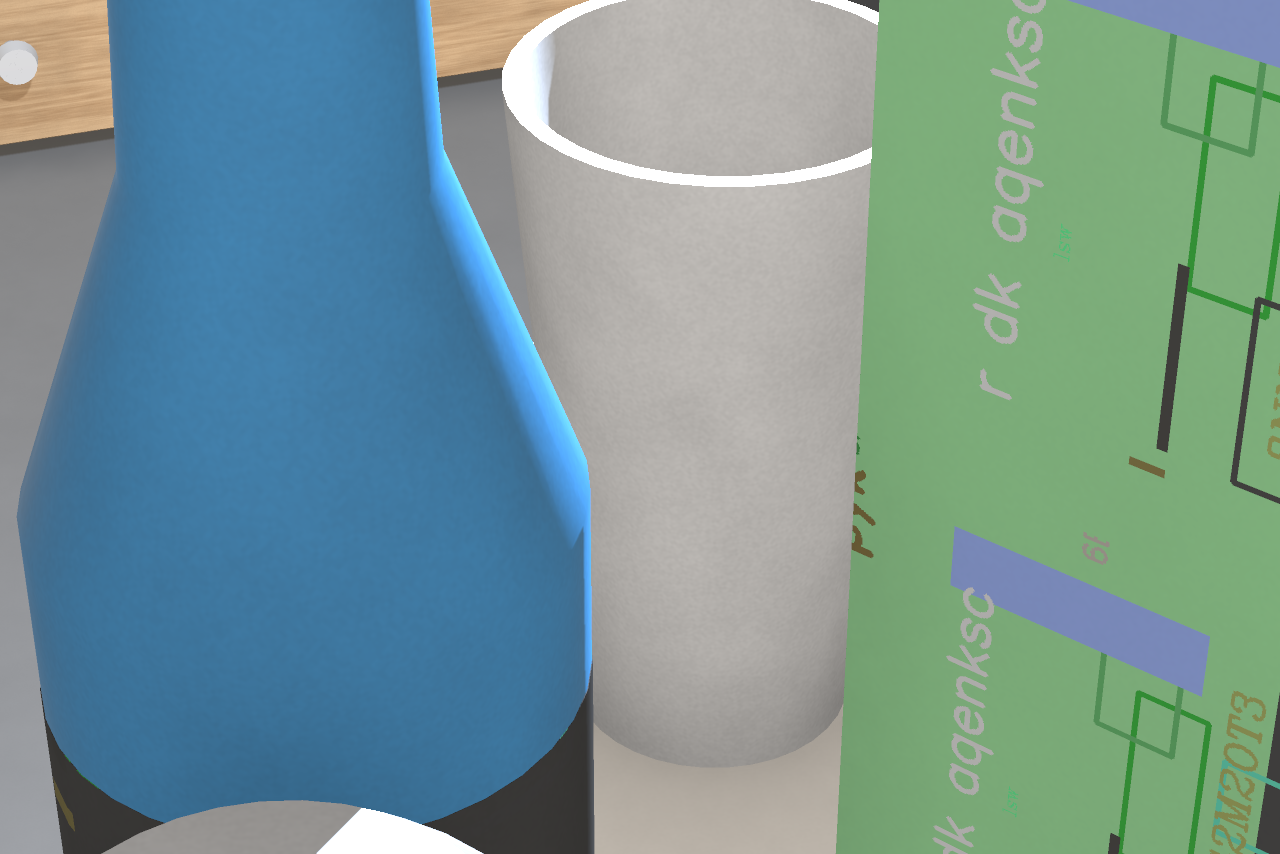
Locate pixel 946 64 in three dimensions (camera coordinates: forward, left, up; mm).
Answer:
(279, -29, 34)

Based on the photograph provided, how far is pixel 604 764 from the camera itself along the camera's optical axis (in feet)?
1.609

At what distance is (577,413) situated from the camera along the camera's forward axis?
45.6cm

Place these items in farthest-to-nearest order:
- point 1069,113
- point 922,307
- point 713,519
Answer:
point 713,519 → point 922,307 → point 1069,113

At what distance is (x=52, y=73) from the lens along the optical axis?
1890mm

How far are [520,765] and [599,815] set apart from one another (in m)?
0.170

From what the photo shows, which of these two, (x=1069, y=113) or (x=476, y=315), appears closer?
(x=1069, y=113)

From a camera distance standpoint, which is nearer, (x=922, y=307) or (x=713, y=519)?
(x=922, y=307)

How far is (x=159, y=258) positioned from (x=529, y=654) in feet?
0.184

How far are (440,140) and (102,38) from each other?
1642 millimetres

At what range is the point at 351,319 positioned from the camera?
284 mm

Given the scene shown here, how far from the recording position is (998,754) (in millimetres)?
316

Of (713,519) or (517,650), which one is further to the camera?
(713,519)

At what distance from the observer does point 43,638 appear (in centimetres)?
30.9

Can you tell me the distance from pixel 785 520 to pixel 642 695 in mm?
44

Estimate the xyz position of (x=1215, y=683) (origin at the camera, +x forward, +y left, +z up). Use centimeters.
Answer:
(29.3, -5.6, -2.5)

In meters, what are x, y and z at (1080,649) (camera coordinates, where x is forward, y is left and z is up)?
(0.302, -0.044, -0.022)

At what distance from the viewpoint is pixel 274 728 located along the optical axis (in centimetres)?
29.6

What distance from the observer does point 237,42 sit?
27.0cm

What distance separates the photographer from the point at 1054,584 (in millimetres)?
300

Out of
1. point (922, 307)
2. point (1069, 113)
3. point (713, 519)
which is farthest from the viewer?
point (713, 519)

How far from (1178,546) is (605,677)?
0.210m

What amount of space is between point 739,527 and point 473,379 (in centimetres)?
16.7
